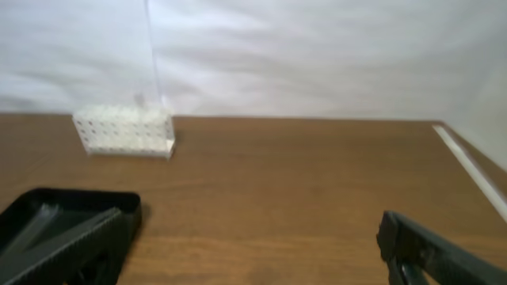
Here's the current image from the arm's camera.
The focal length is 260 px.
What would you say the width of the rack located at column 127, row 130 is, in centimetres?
approx. 10 cm
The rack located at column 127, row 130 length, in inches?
approx. 7 in
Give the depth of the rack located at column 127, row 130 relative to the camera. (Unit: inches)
approx. 20 in
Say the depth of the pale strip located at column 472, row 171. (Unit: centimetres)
approx. 54 cm
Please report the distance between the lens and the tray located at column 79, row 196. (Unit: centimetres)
approx. 40 cm
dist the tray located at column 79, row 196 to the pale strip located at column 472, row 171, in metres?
approx. 0.74 m
